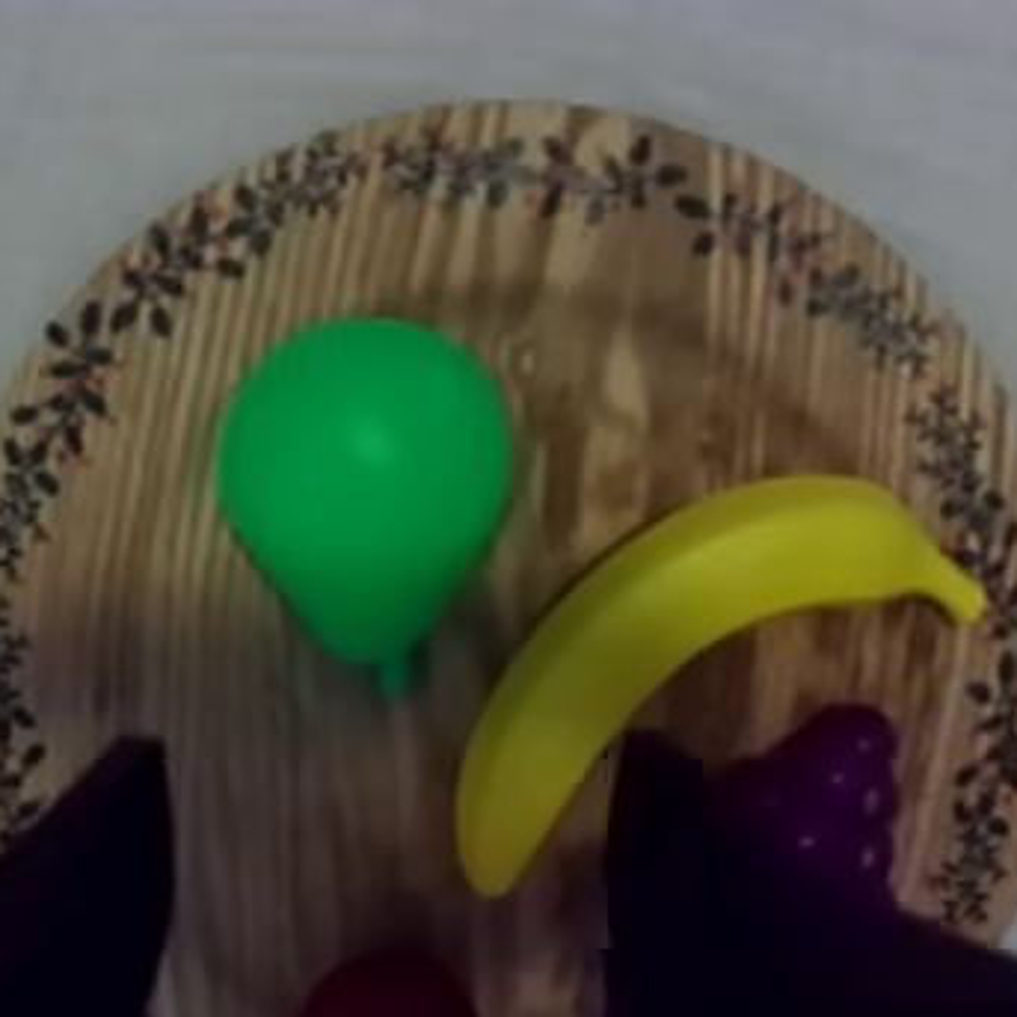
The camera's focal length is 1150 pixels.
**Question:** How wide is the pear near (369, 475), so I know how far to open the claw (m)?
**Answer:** 0.070 m.

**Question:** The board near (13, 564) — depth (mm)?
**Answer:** 313 mm.

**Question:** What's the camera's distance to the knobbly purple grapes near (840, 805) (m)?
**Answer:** 0.272 m.

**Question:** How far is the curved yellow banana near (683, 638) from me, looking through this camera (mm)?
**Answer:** 272 mm.

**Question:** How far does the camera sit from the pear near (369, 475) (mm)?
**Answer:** 254 mm.

